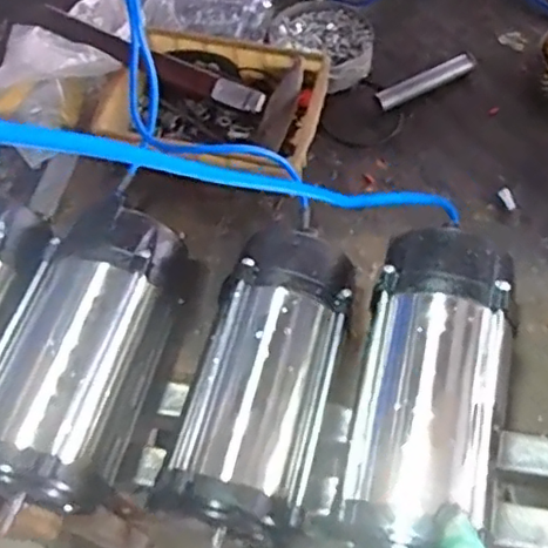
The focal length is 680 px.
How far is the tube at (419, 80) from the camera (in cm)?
88.5
